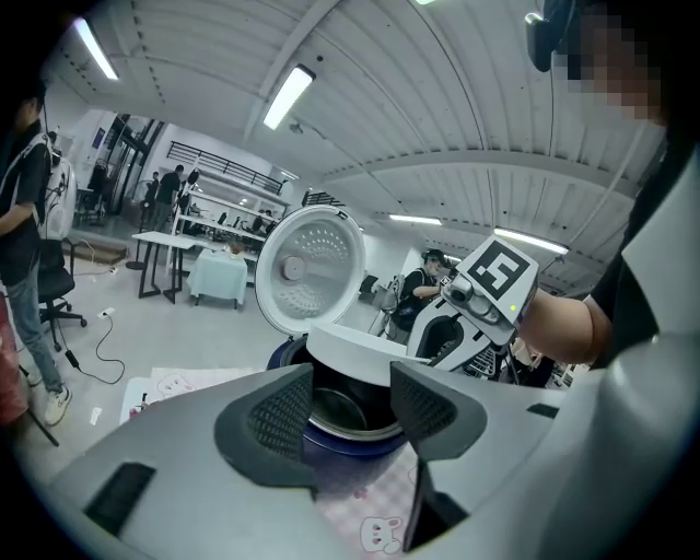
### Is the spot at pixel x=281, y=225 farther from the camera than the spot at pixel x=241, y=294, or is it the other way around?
The spot at pixel x=241, y=294.

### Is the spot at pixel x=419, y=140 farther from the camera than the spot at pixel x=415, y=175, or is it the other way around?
The spot at pixel x=415, y=175.

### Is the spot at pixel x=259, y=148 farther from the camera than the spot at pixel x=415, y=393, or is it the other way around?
The spot at pixel x=259, y=148.

